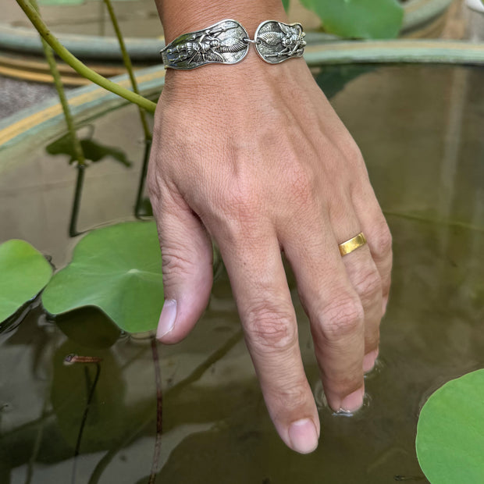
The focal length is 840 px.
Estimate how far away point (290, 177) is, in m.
0.349
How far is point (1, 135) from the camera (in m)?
0.470
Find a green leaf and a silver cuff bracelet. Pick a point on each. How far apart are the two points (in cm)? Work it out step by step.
Green leaf: at (114, 276), depth: about 42.1 cm
Silver cuff bracelet: at (233, 44), depth: about 35.9 cm
Offset across the image: about 11.9 cm
Depth offset = 42.1 - 35.9 = 6.2 cm
Total distance = sqrt(offset across the image^2 + depth offset^2) = sqrt(11.9^2 + 6.2^2) = 13.4 cm
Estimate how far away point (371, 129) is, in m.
0.527
